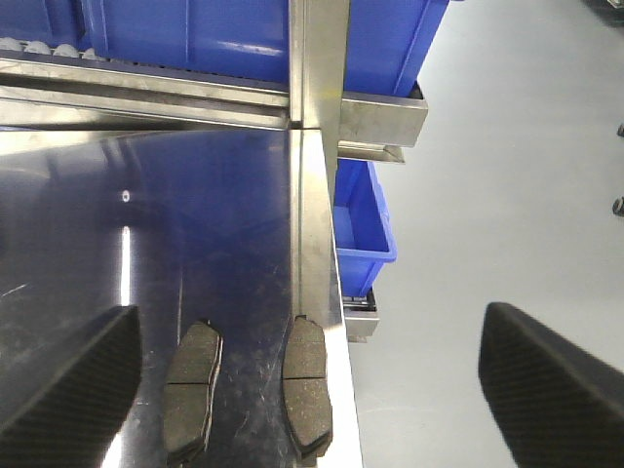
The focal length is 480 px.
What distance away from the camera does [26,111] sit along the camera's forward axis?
22.81 inches

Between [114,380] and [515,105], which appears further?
[515,105]

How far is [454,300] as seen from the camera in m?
1.52

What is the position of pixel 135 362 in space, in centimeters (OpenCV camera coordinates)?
(-4.4, 3.6, 12.1)

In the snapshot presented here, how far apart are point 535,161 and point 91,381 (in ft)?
7.20

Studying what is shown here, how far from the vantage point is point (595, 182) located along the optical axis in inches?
76.96

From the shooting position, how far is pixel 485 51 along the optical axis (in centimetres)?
269.8

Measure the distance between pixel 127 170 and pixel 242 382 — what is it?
0.30m

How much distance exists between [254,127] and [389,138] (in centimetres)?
20.7

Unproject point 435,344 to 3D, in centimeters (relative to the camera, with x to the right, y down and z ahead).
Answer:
(35.7, 36.9, 140.5)

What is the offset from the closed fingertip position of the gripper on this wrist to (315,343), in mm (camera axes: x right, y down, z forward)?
(2, 72, 268)

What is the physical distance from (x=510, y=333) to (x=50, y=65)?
63.1 cm

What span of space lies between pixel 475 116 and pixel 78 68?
1989 millimetres

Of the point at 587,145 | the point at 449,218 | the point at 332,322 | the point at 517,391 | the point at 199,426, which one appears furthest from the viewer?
the point at 587,145

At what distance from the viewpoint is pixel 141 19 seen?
1.985ft

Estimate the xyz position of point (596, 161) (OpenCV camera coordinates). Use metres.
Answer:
(1.203, -0.242, 2.058)

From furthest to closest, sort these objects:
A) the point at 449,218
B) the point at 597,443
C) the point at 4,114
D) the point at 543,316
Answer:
the point at 449,218
the point at 543,316
the point at 4,114
the point at 597,443

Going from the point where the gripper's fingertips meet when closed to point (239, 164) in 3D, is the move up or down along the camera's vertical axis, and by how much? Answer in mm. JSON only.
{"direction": "up", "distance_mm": 94}

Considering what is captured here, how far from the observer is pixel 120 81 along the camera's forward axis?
60.8 centimetres

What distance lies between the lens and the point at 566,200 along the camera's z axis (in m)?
1.88

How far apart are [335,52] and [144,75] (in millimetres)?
242

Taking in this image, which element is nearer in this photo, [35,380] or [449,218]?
[35,380]

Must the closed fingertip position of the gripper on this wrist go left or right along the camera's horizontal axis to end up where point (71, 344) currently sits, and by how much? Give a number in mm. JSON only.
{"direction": "left", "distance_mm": 47}

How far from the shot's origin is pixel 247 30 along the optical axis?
2.050 ft

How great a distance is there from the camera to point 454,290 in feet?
5.08

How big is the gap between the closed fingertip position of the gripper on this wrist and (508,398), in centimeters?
4.6
